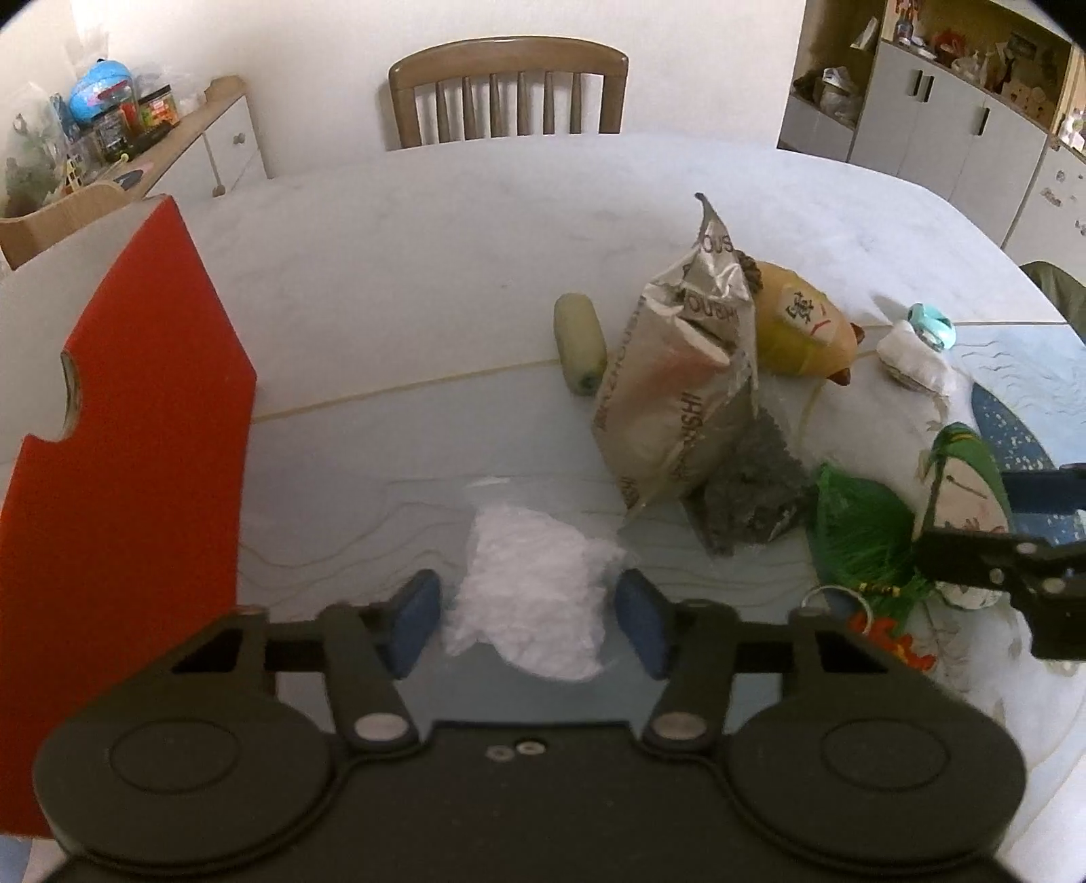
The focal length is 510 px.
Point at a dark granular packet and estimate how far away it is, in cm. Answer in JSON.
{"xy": [747, 490], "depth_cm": 17.4}
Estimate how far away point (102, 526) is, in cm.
9.4
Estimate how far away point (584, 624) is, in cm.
14.6
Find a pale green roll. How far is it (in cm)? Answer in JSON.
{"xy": [581, 344], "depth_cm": 21.1}
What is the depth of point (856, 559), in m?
0.165
